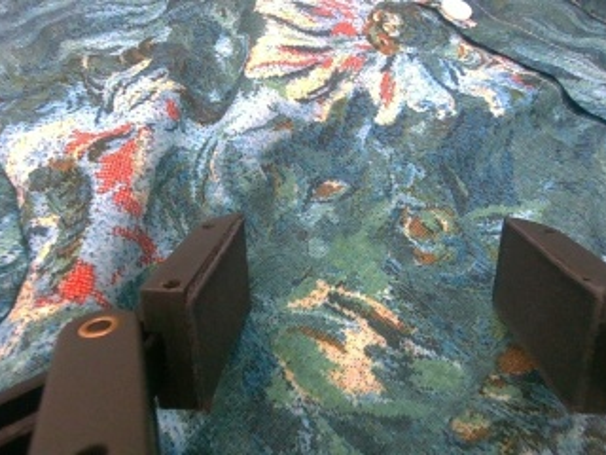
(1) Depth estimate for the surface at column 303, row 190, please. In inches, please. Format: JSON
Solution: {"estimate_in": 4.9}
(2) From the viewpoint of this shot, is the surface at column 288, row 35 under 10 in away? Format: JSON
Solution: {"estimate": true}
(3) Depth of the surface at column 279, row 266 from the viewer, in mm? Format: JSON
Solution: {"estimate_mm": 112}
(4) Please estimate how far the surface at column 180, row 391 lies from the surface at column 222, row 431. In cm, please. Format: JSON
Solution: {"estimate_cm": 2.8}
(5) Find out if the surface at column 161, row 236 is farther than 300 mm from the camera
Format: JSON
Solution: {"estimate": false}
